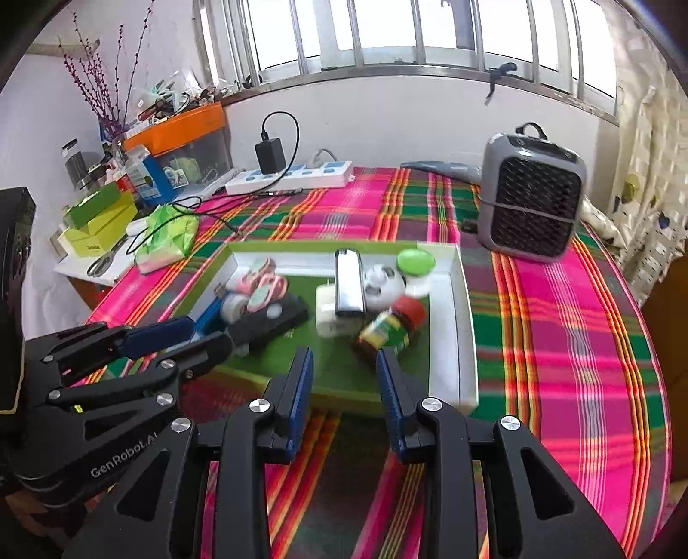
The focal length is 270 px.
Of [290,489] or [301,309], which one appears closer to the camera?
[290,489]

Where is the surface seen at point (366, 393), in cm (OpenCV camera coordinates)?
(1.6, 7.1, 17.0)

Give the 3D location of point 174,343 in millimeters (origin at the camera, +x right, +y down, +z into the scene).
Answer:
(-112, 37, 149)

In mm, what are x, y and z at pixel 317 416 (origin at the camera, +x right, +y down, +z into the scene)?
(-17, 86, 163)

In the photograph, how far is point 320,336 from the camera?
0.209 m

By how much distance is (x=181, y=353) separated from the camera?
11.4cm

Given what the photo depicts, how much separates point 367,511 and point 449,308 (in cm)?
16.9

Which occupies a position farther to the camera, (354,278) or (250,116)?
(250,116)

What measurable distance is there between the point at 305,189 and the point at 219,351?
36.7 cm

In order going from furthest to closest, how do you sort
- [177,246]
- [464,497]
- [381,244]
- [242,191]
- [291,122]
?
[291,122], [242,191], [177,246], [381,244], [464,497]

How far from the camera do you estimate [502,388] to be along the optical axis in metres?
0.154

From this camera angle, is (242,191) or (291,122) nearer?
(242,191)

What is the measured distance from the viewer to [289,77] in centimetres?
53.2

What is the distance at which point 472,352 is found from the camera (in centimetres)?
14.6

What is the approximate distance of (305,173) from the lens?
433 mm

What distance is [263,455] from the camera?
2.53 inches

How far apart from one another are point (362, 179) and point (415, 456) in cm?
45.2

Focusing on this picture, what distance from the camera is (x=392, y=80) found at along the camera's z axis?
1.448ft

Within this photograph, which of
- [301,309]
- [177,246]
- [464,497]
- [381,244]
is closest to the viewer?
[464,497]

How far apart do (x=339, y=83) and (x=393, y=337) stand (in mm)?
587

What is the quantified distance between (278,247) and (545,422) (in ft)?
0.926

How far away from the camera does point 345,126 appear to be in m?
0.546

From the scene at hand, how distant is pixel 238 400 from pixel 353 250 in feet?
0.534
